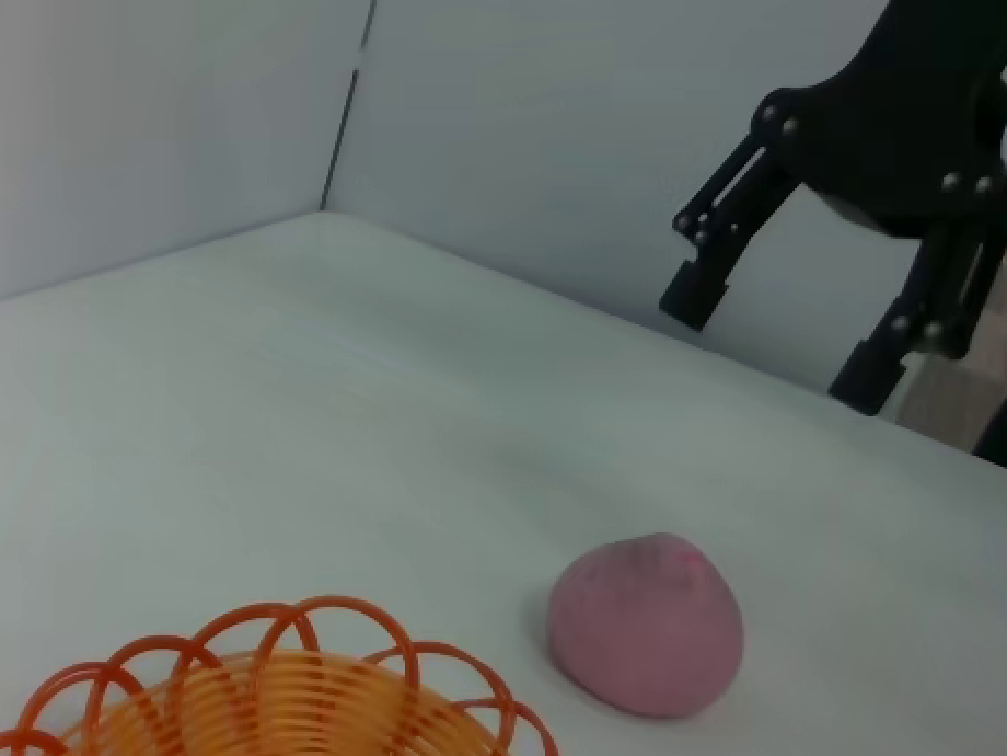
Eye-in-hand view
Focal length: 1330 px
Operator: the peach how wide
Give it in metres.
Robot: 0.062 m
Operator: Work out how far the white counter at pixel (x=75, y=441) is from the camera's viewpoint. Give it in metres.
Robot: 0.507 m
